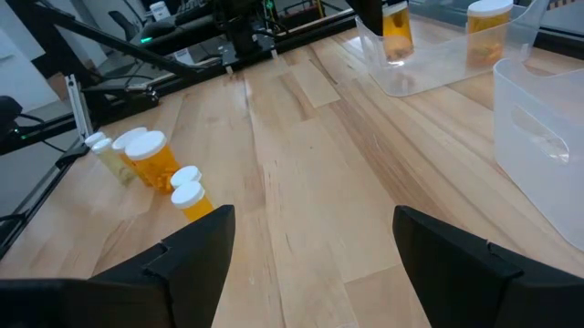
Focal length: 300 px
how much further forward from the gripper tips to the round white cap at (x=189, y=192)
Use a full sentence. The approach depth from the fingertips to the round white cap at (x=189, y=192) is about 12.3 centimetres.
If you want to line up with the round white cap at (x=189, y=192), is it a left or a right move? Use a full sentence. Aligning the TCP with the round white cap at (x=189, y=192) requires a shift to the left.
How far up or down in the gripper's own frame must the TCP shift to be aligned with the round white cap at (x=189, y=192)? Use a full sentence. In the end effector's frame, the vertical correction needed to align with the round white cap at (x=189, y=192) is 5.0 centimetres down.
